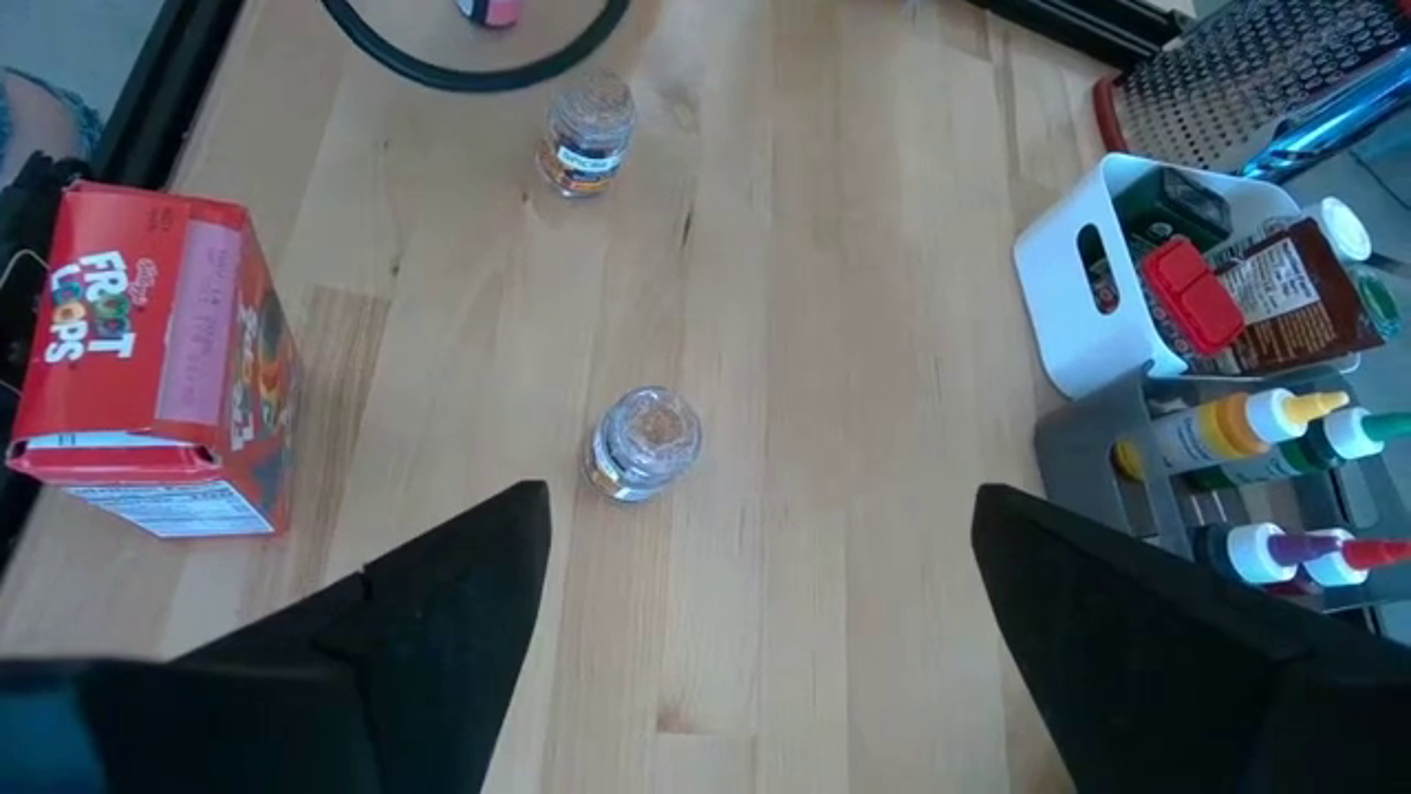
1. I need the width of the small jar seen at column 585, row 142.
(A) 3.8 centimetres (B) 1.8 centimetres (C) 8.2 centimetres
(A)
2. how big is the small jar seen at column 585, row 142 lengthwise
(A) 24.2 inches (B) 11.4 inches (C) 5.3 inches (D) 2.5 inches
(D)
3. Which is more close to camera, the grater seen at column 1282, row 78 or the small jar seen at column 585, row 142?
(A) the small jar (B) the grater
(A)
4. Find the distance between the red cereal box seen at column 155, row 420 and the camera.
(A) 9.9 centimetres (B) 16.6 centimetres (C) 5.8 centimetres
(B)
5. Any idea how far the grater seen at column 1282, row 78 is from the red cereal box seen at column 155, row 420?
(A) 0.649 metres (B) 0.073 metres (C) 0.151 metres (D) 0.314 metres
(A)
